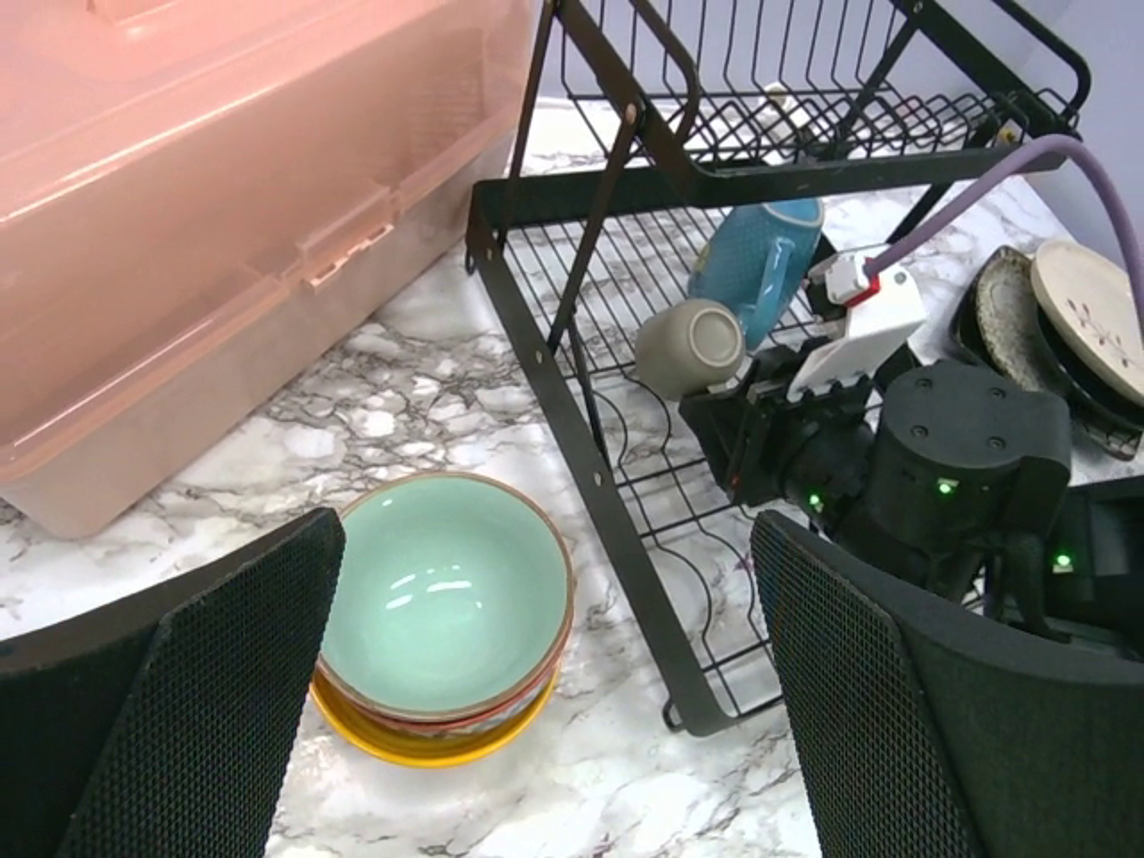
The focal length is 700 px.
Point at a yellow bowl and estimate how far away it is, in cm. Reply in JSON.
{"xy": [415, 751], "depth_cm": 30.4}
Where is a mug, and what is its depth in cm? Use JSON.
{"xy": [689, 347], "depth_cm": 44.8}
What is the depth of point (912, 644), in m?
0.081
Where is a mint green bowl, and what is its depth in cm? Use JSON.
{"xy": [451, 612], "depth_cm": 33.5}
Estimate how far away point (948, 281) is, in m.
0.705
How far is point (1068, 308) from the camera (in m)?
0.624
